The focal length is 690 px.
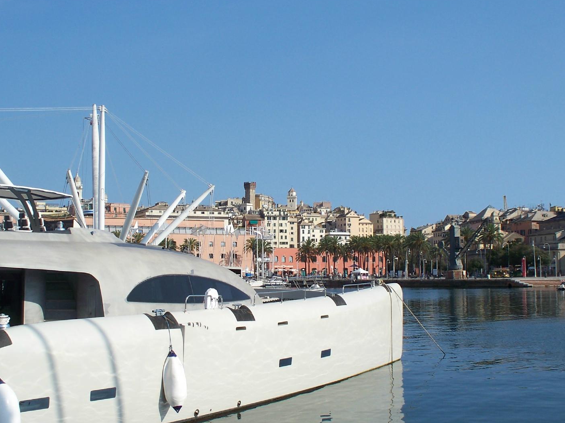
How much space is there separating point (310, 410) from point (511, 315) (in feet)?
109

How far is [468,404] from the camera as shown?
1573cm

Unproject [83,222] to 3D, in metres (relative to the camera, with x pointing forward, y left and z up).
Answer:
(31.24, 8.95, -0.49)

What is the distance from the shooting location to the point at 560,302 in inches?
2457

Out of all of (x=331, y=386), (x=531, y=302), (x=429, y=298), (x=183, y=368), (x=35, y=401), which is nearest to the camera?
(x=35, y=401)

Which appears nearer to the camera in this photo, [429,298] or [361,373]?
[361,373]

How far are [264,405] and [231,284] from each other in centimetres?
312

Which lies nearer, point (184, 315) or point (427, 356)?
point (184, 315)

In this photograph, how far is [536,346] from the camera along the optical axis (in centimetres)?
2700

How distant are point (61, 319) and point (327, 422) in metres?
5.65

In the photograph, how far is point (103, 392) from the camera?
11.7m

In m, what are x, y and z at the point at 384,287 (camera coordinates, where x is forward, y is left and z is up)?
(21.12, -3.11, -2.33)

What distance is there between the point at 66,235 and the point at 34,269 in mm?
1740

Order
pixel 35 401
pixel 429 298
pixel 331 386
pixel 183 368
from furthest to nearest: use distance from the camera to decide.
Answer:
pixel 429 298 → pixel 331 386 → pixel 183 368 → pixel 35 401

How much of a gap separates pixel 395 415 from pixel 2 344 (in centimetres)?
824

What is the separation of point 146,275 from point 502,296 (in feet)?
218

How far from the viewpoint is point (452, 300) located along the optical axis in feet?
225

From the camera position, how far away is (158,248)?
17.1 m

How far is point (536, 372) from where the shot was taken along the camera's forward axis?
802 inches

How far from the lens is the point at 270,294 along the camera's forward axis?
2160 cm

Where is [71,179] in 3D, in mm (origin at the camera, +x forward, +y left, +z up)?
(33472, 10183, 1531)

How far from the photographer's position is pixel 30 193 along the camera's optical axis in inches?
604

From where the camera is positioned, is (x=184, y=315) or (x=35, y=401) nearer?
(x=35, y=401)
